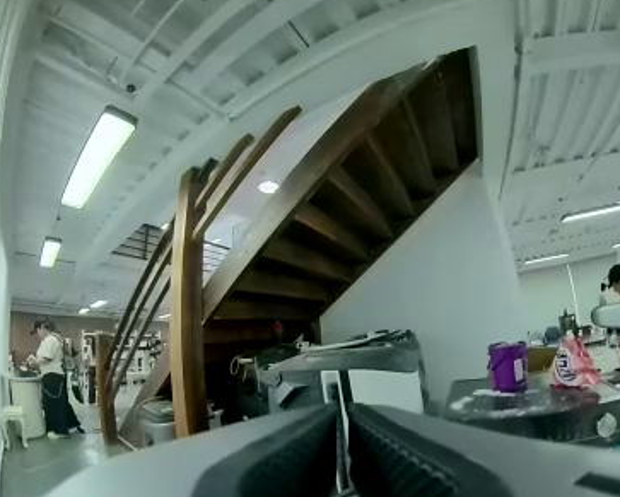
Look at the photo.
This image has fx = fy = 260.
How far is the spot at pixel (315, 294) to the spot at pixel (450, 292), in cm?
110.9 centimetres
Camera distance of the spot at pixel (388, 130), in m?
1.350 metres
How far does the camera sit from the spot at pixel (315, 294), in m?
2.117 metres
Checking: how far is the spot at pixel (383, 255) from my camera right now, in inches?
85.8 inches
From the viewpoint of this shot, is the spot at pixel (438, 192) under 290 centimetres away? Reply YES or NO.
YES
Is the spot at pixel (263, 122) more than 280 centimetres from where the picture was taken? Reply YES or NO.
NO
